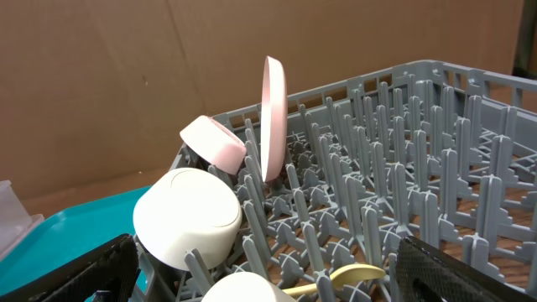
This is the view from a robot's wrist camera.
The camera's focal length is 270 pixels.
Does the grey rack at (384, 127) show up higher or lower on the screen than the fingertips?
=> higher
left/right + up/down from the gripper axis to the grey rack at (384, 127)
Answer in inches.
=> right by 7.7 and down by 3.2
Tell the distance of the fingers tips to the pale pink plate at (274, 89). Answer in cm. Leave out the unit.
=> 26.4
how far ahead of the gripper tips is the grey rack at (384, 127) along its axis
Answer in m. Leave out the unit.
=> 0.357
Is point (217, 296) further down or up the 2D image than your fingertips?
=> down
